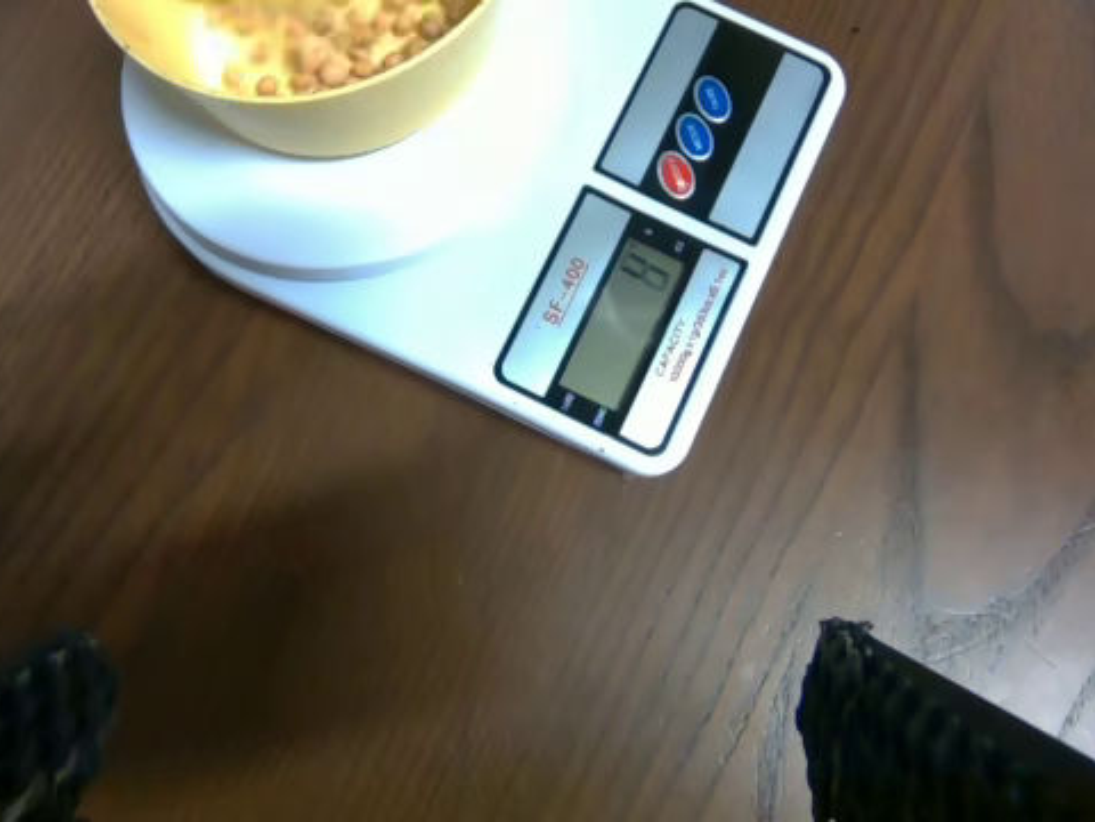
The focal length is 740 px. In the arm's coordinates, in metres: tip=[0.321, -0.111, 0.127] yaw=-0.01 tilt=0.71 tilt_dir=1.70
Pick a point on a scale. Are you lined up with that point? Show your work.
Scale: at (532, 250)
Going straight down, the gripper lands at: (511, 630)
Gap right in the picture ≈ 0.008 m
Gap up in the picture ≈ 0.113 m
Picture right, in the arm's axes = (cos(yaw), sin(yaw)) = (cos(-0.01), sin(-0.01)) = (1.000, -0.010)
Picture up, in the arm's axes = (-sin(yaw), cos(yaw)) = (0.010, 1.000)
Move = gap right × picture right + gap up × picture up = 0.008 × (1.000, -0.010) + 0.113 × (0.010, 1.000) = (0.009, 0.113) m
Target = tip + move = (0.321, -0.111) + (0.009, 0.113) = (0.330, 0.002) m
Length of the move = √(0.009² + 0.113²) = 0.113 m
Lined up (within 0.02 m)? 0.113 ≥ 0.02, so no
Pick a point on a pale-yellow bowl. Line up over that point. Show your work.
Pale-yellow bowl: at (350, 122)
Going straight down, the gripper lands at: (511, 630)
Gap right in the picture ≈ -0.038 m
Gap up in the picture ≈ 0.130 m
Picture right, in the arm's axes = (cos(yaw), sin(yaw)) = (cos(-0.01), sin(-0.01)) = (1.000, -0.010)
Picture up, in the arm's axes = (-sin(yaw), cos(yaw)) = (0.010, 1.000)
Move = gap right × picture right + gap up × picture up = -0.038 × (1.000, -0.010) + 0.130 × (0.010, 1.000) = (-0.037, 0.130) m
Target = tip + move = (0.321, -0.111) + (-0.037, 0.130) = (0.284, 0.019) m
Length of the move = √((-0.037)² + 0.130²) = 0.135 m
Lined up before the move (within 0.02 m)? 0.135 ≥ 0.02, so no
